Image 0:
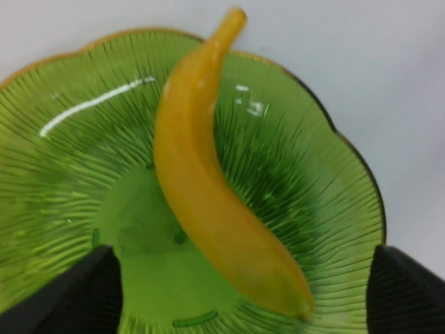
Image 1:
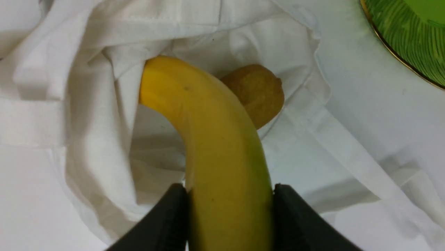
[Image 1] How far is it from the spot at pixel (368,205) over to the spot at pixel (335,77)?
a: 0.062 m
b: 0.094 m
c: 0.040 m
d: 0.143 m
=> d: 0.143 m
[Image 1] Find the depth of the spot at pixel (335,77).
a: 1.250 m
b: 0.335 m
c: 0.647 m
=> b: 0.335 m
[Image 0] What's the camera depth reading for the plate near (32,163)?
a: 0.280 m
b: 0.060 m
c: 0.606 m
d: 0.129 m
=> a: 0.280 m
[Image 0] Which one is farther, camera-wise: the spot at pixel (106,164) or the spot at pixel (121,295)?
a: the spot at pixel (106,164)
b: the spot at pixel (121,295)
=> a: the spot at pixel (106,164)
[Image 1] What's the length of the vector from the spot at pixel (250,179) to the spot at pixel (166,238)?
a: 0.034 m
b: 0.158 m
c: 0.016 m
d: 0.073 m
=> a: 0.034 m
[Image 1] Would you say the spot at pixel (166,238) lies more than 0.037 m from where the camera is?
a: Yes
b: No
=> a: Yes
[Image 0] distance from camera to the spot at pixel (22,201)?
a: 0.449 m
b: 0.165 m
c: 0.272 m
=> c: 0.272 m
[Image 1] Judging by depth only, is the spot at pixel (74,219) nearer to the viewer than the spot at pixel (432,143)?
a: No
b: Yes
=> b: Yes
